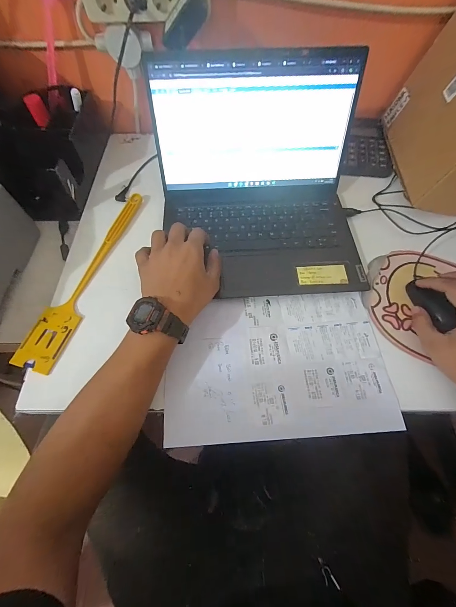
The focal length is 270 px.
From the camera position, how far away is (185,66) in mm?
383

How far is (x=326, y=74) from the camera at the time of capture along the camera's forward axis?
39.4cm

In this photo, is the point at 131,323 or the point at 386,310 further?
the point at 386,310

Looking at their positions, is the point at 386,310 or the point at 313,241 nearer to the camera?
the point at 386,310

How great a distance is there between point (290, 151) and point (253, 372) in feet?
1.235

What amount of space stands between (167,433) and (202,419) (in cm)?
4.5

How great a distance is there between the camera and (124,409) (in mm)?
297

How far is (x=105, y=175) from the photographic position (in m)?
0.545

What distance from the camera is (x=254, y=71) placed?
1.273ft

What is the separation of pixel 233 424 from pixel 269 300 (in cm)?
18.5

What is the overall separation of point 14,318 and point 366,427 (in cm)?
54.4

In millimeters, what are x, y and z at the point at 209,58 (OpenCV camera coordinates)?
(-26, -345, 379)

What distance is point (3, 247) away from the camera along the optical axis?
0.411 m

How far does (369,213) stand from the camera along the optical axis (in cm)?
48.1

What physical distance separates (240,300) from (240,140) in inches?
10.64

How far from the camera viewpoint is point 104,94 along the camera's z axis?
0.567 m

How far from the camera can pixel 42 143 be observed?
1.755 ft

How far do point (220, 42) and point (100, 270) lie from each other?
467 mm

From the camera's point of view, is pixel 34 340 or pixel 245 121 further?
pixel 245 121

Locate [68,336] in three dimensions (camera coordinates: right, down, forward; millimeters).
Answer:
(-229, 48, 387)

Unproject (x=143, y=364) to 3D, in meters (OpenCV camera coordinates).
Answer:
(-0.096, 0.069, 0.306)

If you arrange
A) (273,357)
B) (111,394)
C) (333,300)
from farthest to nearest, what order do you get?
(333,300) > (273,357) > (111,394)

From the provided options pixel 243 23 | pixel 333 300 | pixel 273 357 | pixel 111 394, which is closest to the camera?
pixel 111 394
